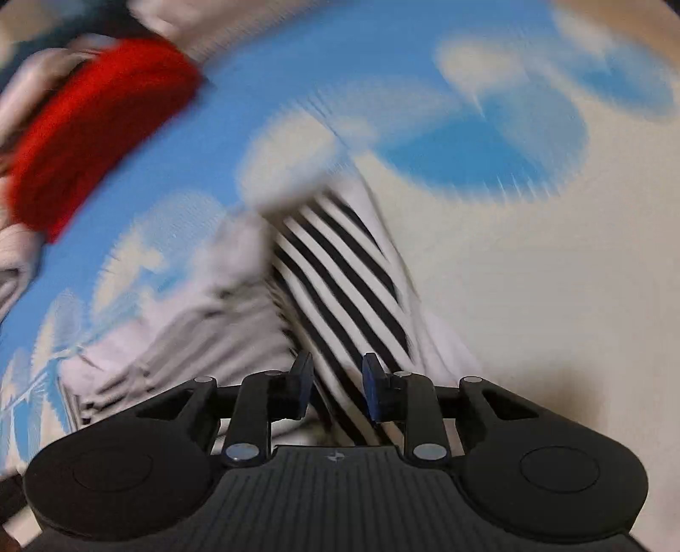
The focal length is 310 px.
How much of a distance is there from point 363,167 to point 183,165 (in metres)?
0.328

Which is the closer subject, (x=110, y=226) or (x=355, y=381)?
(x=355, y=381)

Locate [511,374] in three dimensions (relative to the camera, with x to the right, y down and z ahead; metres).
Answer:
(0.115, 0.059, 0.183)

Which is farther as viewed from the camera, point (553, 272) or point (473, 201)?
point (473, 201)

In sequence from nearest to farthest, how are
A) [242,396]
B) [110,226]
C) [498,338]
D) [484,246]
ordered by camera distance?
1. [242,396]
2. [498,338]
3. [484,246]
4. [110,226]

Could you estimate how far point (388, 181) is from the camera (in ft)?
0.957

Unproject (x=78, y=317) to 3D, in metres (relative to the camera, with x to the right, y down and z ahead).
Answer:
(-0.430, 0.053, 0.401)

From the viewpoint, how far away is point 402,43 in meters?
0.414

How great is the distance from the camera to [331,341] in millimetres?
231

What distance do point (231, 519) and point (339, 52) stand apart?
0.622 metres

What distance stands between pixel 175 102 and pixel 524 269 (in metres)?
0.718

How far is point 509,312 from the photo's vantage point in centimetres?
20.3

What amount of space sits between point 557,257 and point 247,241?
0.245 m

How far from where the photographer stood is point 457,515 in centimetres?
3.9

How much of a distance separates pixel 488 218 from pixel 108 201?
27.39 inches

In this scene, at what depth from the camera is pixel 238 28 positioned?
0.804 m

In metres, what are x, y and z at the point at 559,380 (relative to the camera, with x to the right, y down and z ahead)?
(0.148, 0.063, 0.169)

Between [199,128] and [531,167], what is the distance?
54.4 centimetres

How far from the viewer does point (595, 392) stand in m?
0.154

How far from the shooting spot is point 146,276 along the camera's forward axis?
1.208 feet

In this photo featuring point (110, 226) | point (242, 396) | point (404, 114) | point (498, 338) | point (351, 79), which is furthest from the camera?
point (110, 226)

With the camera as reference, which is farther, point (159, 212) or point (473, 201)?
point (159, 212)

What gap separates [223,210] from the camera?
1.185ft
